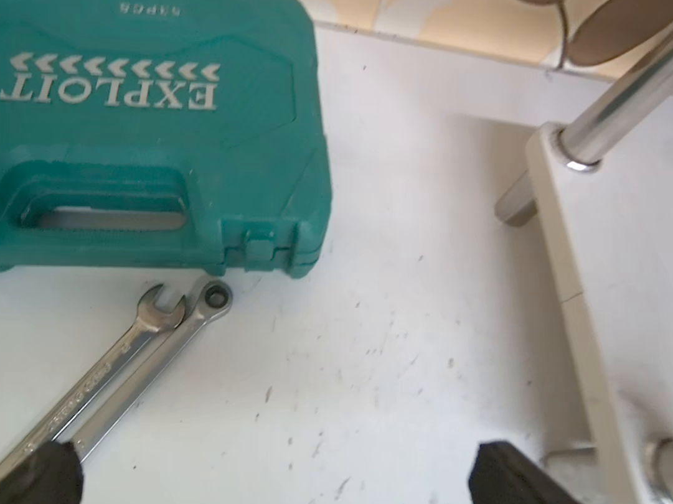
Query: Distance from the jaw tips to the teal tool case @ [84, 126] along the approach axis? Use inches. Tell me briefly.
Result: The teal tool case is 6.2 inches ahead.
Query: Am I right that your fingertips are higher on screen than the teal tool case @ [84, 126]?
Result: No.
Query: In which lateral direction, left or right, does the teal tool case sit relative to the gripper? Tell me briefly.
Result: Easy: left.
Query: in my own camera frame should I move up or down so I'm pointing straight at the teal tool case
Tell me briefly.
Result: Up, toward the teal tool case.
